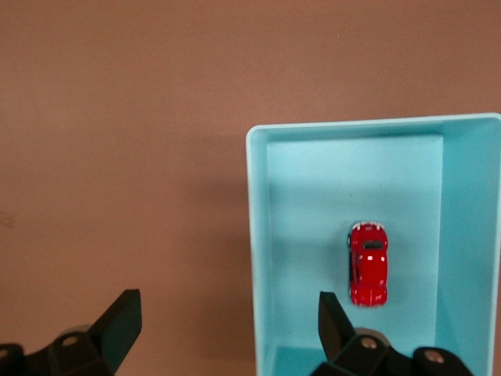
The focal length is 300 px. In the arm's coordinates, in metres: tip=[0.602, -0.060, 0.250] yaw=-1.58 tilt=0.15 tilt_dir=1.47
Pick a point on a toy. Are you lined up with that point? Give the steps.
Toy: at (368, 239)
Where the gripper would land: (270, 214)
Gap right in the image ≈ 0.120 m
Gap up in the image ≈ -0.024 m
Image right, in the arm's axes = (cos(yaw), sin(yaw)) = (cos(-1.58), sin(-1.58)) = (-0.009, -1.000)
Image up, in the arm's axes = (-sin(yaw), cos(yaw)) = (1.000, -0.009)
Move = gap right × image right + gap up × image up = 0.120 × (-0.009, -1.000) + (-0.024) × (1.000, -0.009) = (-0.025, -0.120) m
Target = tip + move = (0.602, -0.060) + (-0.025, -0.120) = (0.577, -0.180) m
Length of the move = √((-0.025)² + (-0.120)²) = 0.123 m
Lined up (within 0.02 m)? 0.123 ≥ 0.02, so no
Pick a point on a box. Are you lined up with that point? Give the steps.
Box: at (419, 175)
Where the gripper would land: (270, 214)
Gap right in the image ≈ 0.189 m
Gap up in the image ≈ 0.052 m
Image right, in the arm's axes = (cos(yaw), sin(yaw)) = (cos(-1.58), sin(-1.58)) = (-0.009, -1.000)
Image up, in the arm's axes = (-sin(yaw), cos(yaw)) = (1.000, -0.009)
Move = gap right × image right + gap up × image up = 0.189 × (-0.009, -1.000) + 0.052 × (1.000, -0.009) = (0.050, -0.189) m
Target = tip + move = (0.602, -0.060) + (0.050, -0.189) = (0.652, -0.249) m
Length of the move = √(0.050² + (-0.189)²) = 0.196 m
Lined up (within 0.02 m)? 0.196 ≥ 0.02, so no
